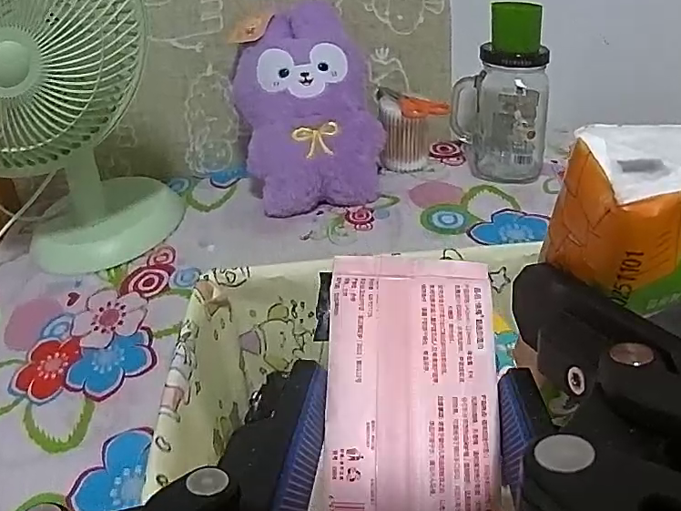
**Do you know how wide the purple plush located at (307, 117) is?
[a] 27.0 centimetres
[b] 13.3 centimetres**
[b]

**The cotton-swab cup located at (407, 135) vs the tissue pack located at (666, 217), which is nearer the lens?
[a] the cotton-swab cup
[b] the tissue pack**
[b]

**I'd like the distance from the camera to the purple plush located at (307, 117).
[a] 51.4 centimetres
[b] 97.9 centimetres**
[a]

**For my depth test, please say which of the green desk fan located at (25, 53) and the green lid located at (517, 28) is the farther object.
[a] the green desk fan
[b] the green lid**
[b]

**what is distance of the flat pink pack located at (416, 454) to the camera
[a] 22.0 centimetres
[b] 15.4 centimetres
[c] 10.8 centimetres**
[c]

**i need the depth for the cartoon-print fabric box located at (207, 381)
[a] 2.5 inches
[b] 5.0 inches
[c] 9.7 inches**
[c]

